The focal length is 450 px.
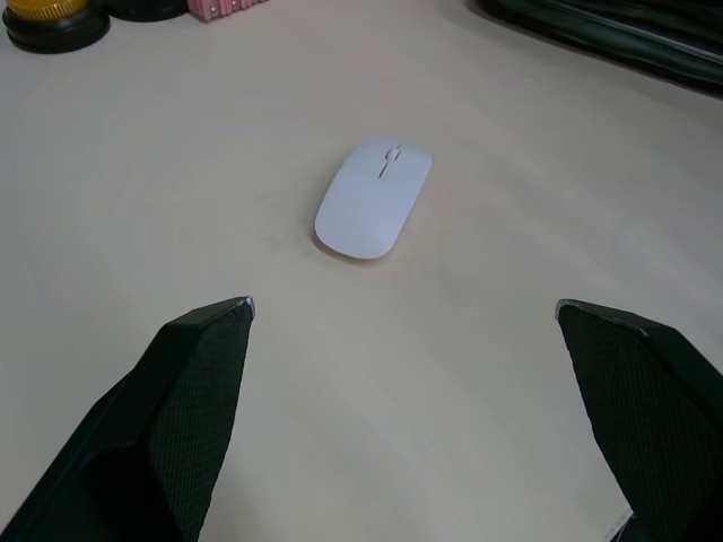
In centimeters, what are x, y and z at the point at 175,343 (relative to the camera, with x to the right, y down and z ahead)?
(-3.0, 1.2, 7.1)

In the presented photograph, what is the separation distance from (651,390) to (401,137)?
0.294m

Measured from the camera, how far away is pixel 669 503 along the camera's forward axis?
2.55 inches

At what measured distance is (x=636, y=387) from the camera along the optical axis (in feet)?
0.240

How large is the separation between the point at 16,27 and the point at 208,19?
6.63 inches

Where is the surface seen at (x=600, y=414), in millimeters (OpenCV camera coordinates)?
(45, 27, 83)

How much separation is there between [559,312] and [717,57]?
0.435m

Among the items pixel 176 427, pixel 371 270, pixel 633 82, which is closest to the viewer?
pixel 176 427

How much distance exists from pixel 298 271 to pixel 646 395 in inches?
8.23

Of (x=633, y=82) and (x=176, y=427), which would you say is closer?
(x=176, y=427)

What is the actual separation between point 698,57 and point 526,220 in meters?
0.269

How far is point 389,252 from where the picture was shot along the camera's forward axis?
270 millimetres

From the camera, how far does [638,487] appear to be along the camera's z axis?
0.235 ft

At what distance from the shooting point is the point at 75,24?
39.9 centimetres

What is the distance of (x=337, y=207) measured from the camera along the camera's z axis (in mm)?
285

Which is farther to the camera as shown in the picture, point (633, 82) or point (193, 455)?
point (633, 82)

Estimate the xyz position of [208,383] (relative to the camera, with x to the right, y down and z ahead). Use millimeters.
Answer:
(-26, 19, 75)

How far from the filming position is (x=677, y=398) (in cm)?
6.5

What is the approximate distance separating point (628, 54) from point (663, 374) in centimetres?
45.2

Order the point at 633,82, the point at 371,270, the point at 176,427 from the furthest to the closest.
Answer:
the point at 633,82, the point at 371,270, the point at 176,427

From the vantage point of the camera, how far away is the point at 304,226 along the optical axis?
0.930ft

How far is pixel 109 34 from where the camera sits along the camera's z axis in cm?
43.4

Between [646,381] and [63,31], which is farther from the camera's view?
[63,31]
